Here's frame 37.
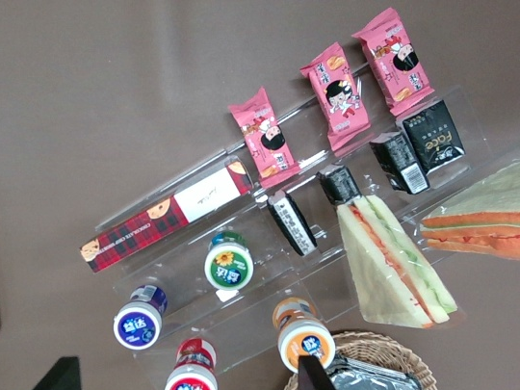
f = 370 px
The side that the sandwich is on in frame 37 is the right.
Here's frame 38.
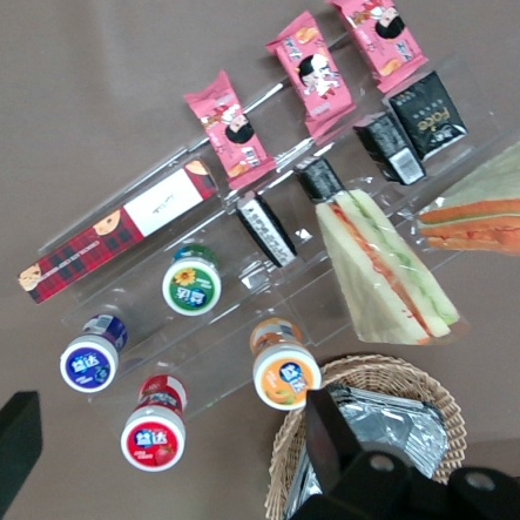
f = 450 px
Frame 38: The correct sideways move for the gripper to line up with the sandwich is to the right.
